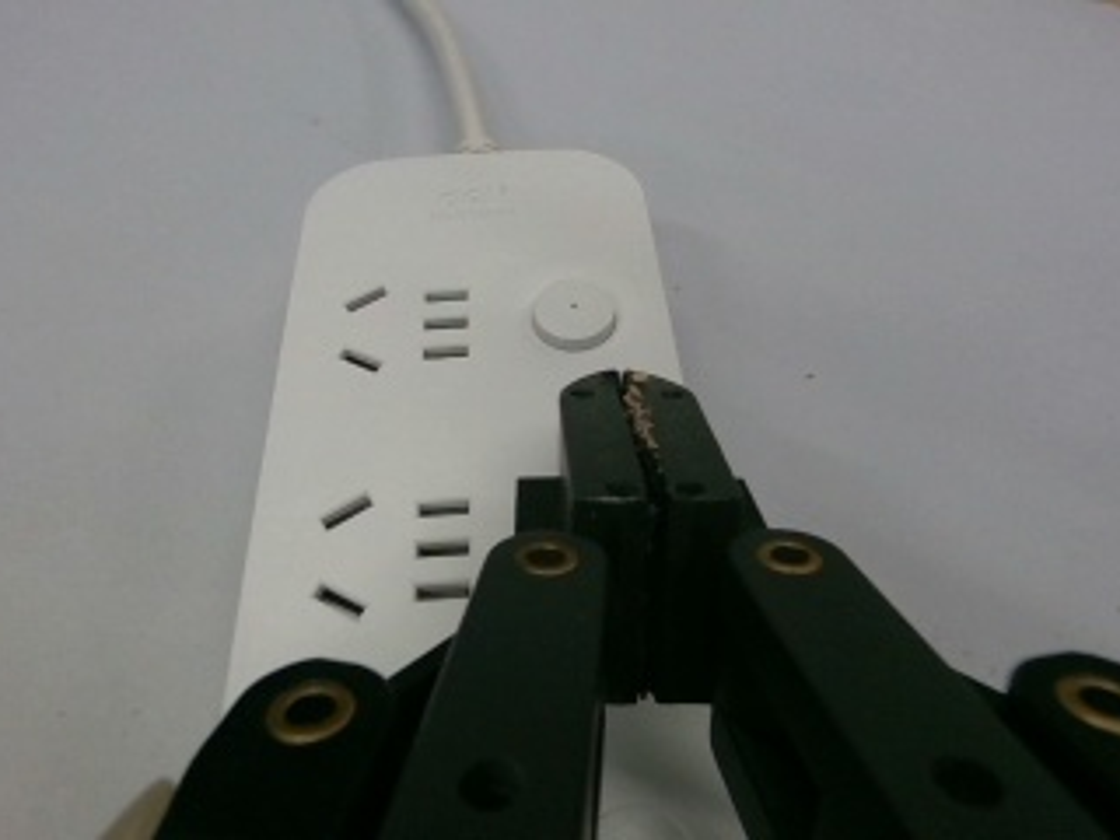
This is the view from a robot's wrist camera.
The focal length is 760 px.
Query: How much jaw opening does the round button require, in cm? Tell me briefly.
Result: Around 1.3 centimetres, I'd say.
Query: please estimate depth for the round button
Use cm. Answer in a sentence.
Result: I'd estimate 12.7 centimetres.
